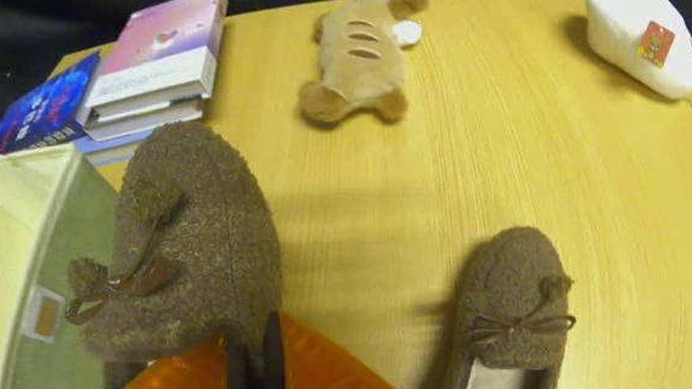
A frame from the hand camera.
### Quick one: the tan plush toy located at x=360, y=57 or the table located at x=566, y=191, which is farther out from the camera?
the tan plush toy

### Find the real distance, not the image one, between the table located at x=566, y=191 and the tan plush toy located at x=360, y=57.
262mm

### Okay, the point at x=23, y=332 versus the point at x=530, y=162: which one's closer to the camera?
the point at x=23, y=332

